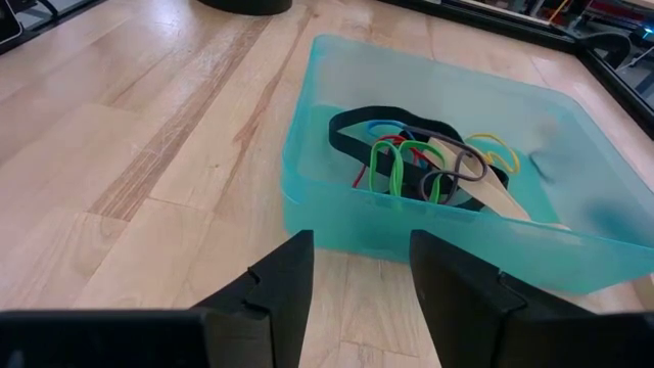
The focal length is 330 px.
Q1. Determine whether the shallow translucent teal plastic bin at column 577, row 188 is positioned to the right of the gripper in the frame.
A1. Yes.

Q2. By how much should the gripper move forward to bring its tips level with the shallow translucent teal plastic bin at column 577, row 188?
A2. 17.0 cm.

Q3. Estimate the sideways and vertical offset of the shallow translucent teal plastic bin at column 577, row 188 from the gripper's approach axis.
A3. 20.3 cm to the right, then 4.5 cm down.

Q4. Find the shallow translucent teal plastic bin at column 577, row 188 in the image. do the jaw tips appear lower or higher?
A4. Lower.

